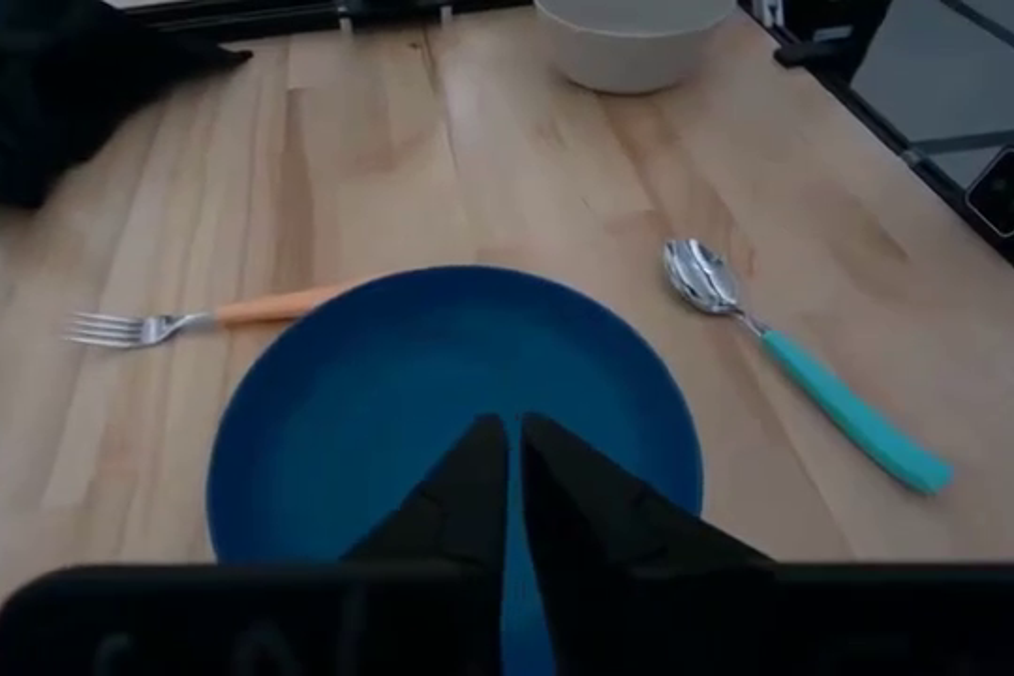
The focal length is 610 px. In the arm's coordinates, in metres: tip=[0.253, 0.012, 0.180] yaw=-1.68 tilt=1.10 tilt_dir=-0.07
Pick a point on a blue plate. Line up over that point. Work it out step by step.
Blue plate: at (451, 344)
Going straight down, the gripper lands: below the picture
Gap right in the picture ≈ -0.028 m
Gap up in the picture ≈ 0.160 m
Picture right, in the arm's axes = (cos(yaw), sin(yaw)) = (cos(-1.68), sin(-1.68)) = (-0.109, -0.994)
Picture up, in the arm's axes = (-sin(yaw), cos(yaw)) = (0.994, -0.109)
Move = gap right · picture right + gap up · picture up = -0.028 · (-0.109, -0.994) + 0.160 · (0.994, -0.109) = (0.162, 0.010) m
New position = tip + move = (0.253, 0.012) + (0.162, 0.010) = (0.415, 0.022) m
Distance to move = √(0.162² + 0.010²) = 0.162 m
Lined up to begin with (within 0.02 m)? 0.162 ≥ 0.02, so no
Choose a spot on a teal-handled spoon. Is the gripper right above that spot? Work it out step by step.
Teal-handled spoon: at (697, 273)
Going straight down, the gripper lands: below the picture
Gap right in the picture ≈ 0.119 m
Gap up in the picture ≈ 0.219 m
Picture right, in the arm's axes = (cos(yaw), sin(yaw)) = (cos(-1.68), sin(-1.68)) = (-0.109, -0.994)
Picture up, in the arm's axes = (-sin(yaw), cos(yaw)) = (0.994, -0.109)
Move = gap right · picture right + gap up · picture up = 0.119 · (-0.109, -0.994) + 0.219 · (0.994, -0.109) = (0.205, -0.142) m
New position = tip + move = (0.253, 0.012) + (0.205, -0.142) = (0.458, -0.130) m
Distance to move = √(0.205² + (-0.142)²) = 0.249 m
Lined up (within 0.02 m)? 0.249 ≥ 0.02, so no
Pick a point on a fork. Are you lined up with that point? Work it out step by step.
Fork: at (134, 337)
Going straight down, the gripper lands: below the picture
Gap right in the picture ≈ -0.217 m
Gap up in the picture ≈ 0.187 m
Picture right, in the arm's axes = (cos(yaw), sin(yaw)) = (cos(-1.68), sin(-1.68)) = (-0.109, -0.994)
Picture up, in the arm's axes = (-sin(yaw), cos(yaw)) = (0.994, -0.109)
Move = gap right · picture right + gap up · picture up = -0.217 · (-0.109, -0.994) + 0.187 · (0.994, -0.109) = (0.210, 0.195) m
New position = tip + move = (0.253, 0.012) + (0.210, 0.195) = (0.463, 0.207) m
Distance to move = √(0.210² + 0.195²) = 0.287 m
Lined up (within 0.02 m)? 0.287 ≥ 0.02, so no
